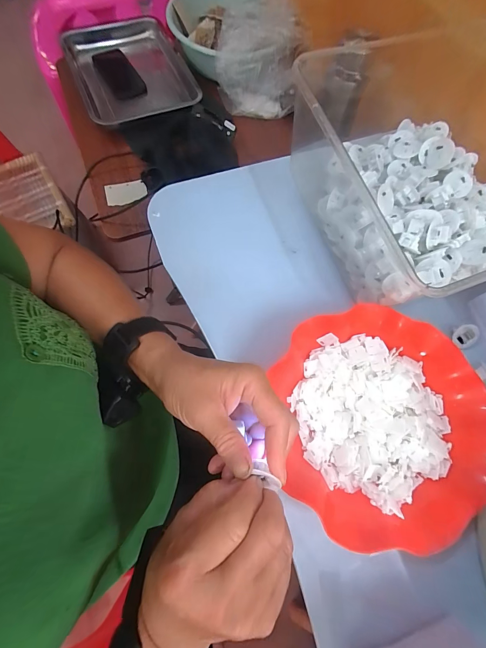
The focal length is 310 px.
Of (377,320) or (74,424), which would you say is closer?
(74,424)

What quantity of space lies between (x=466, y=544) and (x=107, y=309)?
44.1 cm

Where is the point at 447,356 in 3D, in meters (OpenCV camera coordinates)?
(0.224, 0.035, 0.334)

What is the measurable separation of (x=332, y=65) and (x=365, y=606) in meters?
0.773

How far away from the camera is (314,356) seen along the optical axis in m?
0.340

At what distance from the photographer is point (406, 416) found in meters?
0.334

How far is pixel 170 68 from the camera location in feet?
2.486

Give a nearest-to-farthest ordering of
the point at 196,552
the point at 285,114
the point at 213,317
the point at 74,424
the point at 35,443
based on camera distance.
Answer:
the point at 196,552 → the point at 35,443 → the point at 74,424 → the point at 213,317 → the point at 285,114

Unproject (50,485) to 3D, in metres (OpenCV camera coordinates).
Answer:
(-0.135, 0.113, 0.214)

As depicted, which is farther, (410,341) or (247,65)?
(247,65)

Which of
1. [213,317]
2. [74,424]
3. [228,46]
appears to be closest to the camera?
[74,424]

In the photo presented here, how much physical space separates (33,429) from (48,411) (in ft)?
0.047

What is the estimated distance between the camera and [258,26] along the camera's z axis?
2.164ft

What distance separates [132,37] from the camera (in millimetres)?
778

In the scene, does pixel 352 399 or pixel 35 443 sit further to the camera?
pixel 352 399

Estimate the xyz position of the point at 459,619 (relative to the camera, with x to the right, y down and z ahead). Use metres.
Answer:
(0.206, 0.280, 0.291)

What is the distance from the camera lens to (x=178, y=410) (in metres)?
0.229

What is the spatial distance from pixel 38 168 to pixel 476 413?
46.15 inches

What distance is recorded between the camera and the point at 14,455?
195 millimetres

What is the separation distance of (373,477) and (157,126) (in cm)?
75.9

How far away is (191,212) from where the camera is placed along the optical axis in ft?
1.442

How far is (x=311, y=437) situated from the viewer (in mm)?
340

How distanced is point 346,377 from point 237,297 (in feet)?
0.560
